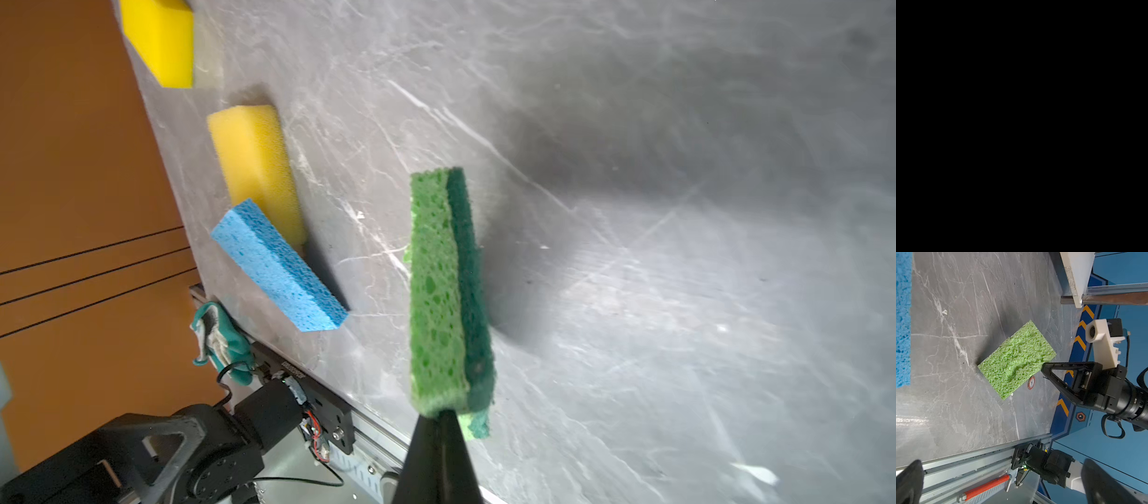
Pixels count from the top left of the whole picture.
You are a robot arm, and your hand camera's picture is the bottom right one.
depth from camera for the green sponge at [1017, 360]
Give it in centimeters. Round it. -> 28
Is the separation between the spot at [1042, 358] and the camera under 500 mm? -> Yes.
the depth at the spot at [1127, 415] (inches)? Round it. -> 11
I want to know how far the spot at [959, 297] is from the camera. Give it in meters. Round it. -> 0.22
